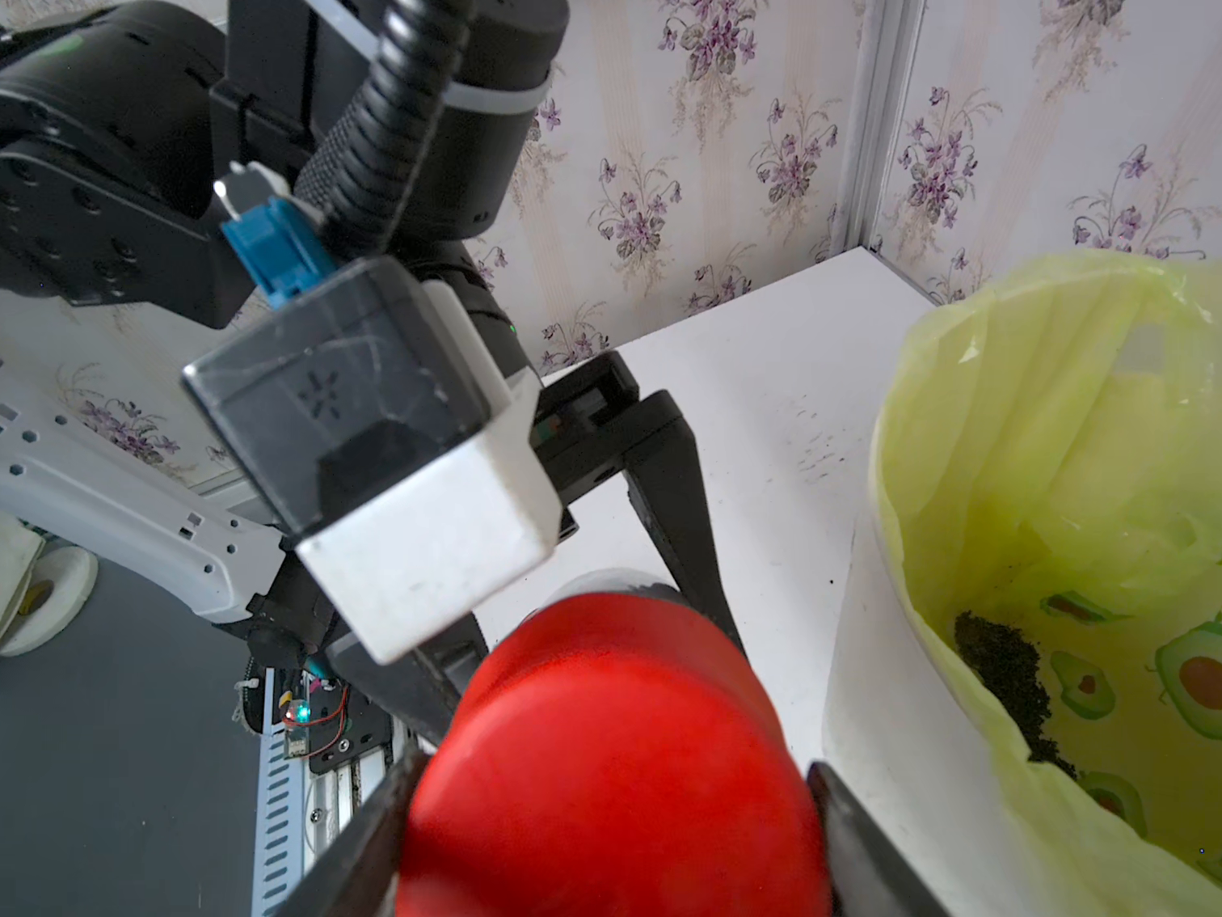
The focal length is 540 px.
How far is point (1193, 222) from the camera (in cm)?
44.9
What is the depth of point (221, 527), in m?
0.376
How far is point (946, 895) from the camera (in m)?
0.246
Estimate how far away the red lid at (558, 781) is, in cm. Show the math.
Real size: about 5.6 cm
Edges: (421, 781), (802, 781)
Size in the image = 802 - 421 = 381 px
Distance from the camera = focal length * real size / size in the image = 540 * 5.6 / 381 = 7.9 cm
